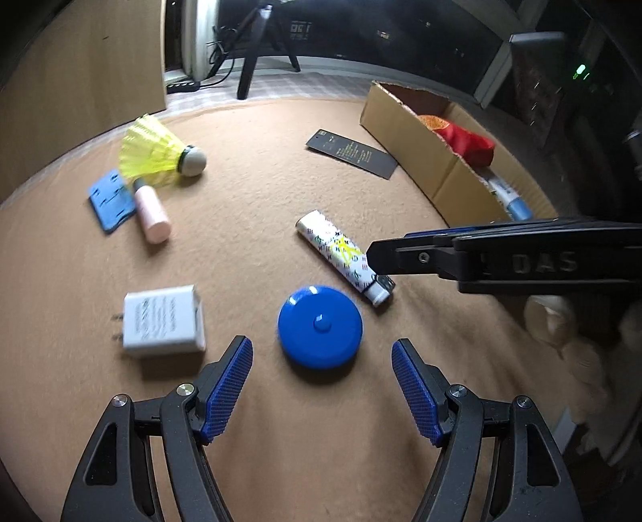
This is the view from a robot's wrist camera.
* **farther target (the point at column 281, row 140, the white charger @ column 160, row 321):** The point at column 281, row 140
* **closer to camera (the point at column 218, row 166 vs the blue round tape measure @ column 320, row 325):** The blue round tape measure @ column 320, row 325
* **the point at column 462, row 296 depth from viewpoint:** 18.9cm
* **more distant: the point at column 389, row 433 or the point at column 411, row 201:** The point at column 411, row 201
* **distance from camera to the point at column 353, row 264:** 16.8cm
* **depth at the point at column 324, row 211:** 19.9cm
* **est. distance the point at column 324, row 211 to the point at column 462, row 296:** 13.9cm
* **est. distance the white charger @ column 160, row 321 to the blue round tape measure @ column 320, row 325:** 9.1cm
